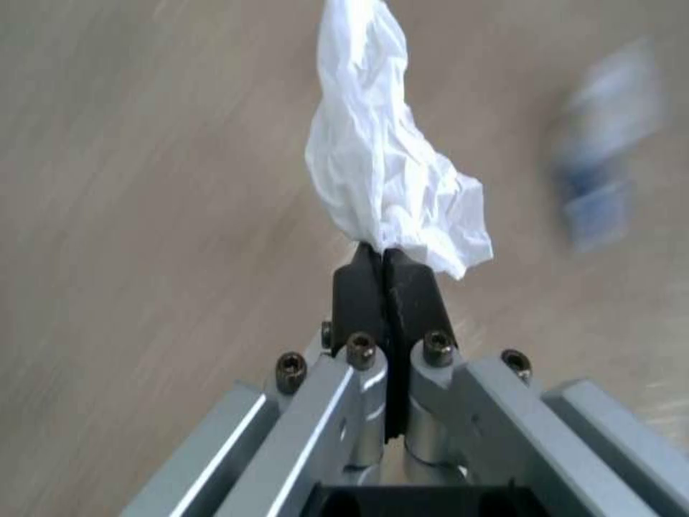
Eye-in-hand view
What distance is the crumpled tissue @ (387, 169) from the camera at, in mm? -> ~132 mm.
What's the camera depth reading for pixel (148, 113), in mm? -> ~221 mm.
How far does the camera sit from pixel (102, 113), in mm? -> ~213 mm.
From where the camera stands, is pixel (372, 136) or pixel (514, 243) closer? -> Pixel (372, 136).
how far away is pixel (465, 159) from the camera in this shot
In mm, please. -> ~285 mm.
